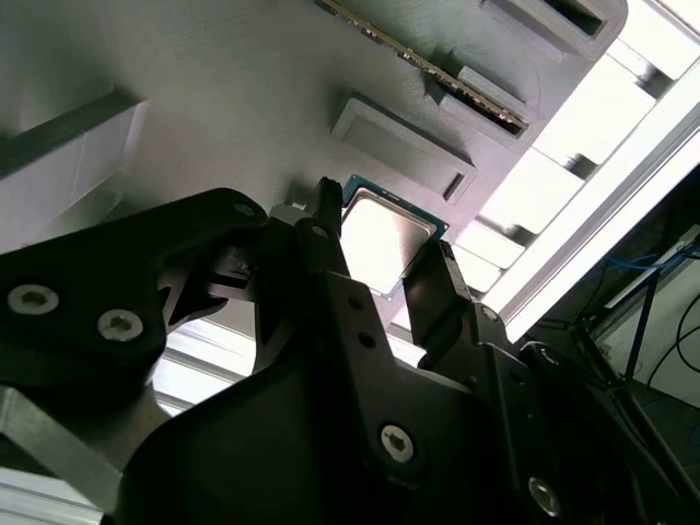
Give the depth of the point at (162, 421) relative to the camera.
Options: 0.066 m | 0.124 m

0.066 m

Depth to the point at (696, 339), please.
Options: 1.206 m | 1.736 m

1.206 m

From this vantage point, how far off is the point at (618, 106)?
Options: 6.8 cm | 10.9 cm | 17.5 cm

17.5 cm

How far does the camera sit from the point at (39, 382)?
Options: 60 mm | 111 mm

60 mm

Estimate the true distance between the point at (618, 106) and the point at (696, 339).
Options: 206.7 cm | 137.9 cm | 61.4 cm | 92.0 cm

137.9 cm

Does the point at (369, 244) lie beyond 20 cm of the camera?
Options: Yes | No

No

